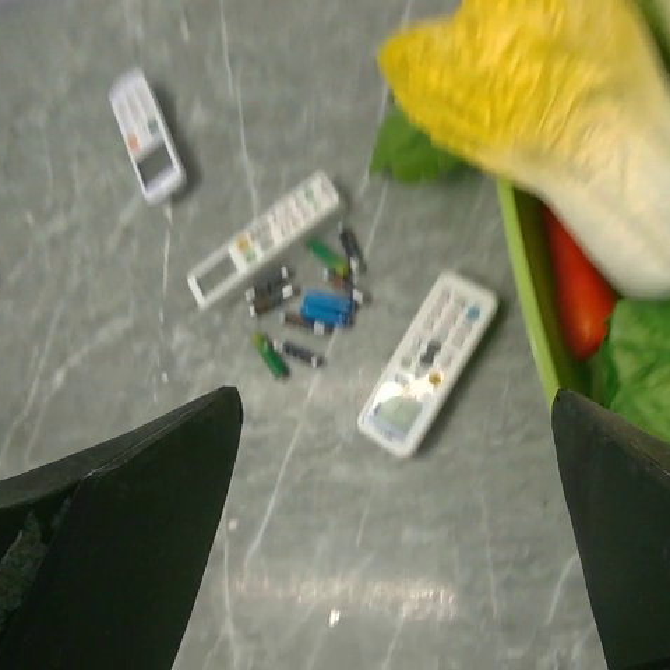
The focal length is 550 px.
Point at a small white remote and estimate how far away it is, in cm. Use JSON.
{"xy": [420, 376], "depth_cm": 38.6}
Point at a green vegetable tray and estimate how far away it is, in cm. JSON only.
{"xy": [560, 370], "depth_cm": 31.3}
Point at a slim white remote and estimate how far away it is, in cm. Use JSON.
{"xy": [159, 170], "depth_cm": 49.8}
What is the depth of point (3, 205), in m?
0.582
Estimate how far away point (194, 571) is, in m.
0.120
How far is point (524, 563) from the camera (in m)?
0.361
